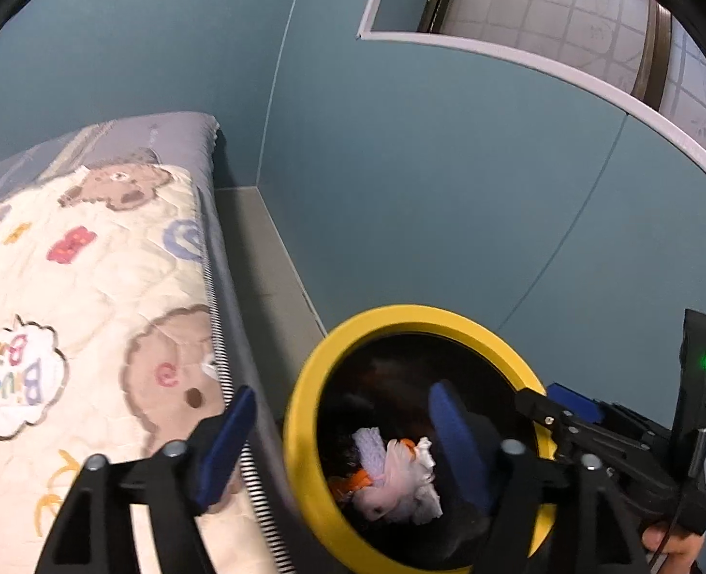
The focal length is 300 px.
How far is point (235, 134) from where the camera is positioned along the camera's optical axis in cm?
133.1

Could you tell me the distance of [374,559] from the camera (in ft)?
0.408

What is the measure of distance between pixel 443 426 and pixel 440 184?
450 mm

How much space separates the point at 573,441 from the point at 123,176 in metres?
0.675

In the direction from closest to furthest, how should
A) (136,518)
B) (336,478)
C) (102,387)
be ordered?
(136,518) → (102,387) → (336,478)

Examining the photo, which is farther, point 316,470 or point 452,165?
point 452,165

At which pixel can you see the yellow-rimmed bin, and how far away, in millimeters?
(309,472), 160 millimeters

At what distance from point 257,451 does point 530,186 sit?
427 millimetres

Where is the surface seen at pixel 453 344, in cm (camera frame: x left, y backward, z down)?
(-11.2, -31.1, 6.2)

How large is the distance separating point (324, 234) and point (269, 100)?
0.972 meters

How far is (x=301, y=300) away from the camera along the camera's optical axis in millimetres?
1035

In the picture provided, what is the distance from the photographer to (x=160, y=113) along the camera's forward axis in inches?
40.46

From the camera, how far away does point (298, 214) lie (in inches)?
41.86

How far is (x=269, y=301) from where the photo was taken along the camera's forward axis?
100.0 centimetres

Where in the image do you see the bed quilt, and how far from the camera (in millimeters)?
[92, 293], 232 millimeters

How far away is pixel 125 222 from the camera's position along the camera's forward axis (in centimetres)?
32.1

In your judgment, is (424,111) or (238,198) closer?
(424,111)

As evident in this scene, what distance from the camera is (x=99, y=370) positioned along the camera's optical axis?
181 millimetres

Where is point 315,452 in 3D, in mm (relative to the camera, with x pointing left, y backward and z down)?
(24, -172, 108)
